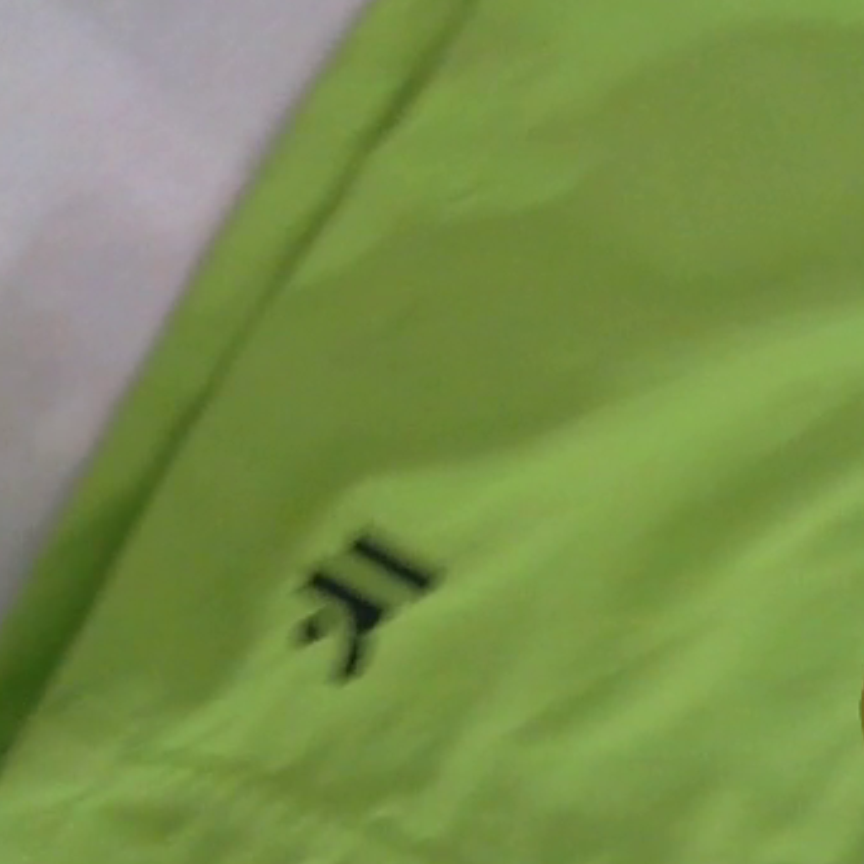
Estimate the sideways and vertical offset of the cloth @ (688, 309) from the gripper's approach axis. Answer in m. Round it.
Move 0.08 m right and 0.03 m down.
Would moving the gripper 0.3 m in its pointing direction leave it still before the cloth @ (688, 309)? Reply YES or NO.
NO
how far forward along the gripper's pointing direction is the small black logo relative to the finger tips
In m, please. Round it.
That'd be 0.09 m.
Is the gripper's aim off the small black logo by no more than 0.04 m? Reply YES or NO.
NO
